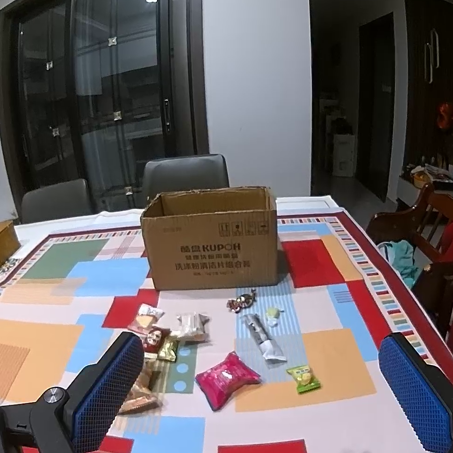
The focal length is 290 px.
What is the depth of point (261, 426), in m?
0.292
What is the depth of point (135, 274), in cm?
58.4
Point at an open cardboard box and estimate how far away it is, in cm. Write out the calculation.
Location: (213, 246)
Edges: (143, 241), (277, 235)
Size in the image = √((277 − 143)² + (241 − 235)²) = 134 px
True size ≈ 23.0 cm
Depth = focal length × true size / size in the image = 290 × 23.0 / 134 = 49.8 cm
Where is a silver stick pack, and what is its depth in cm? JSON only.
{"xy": [264, 337], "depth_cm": 40.3}
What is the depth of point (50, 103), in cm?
140.5
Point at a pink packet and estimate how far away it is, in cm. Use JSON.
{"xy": [228, 377], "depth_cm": 33.0}
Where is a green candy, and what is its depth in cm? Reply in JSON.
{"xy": [304, 378], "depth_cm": 34.0}
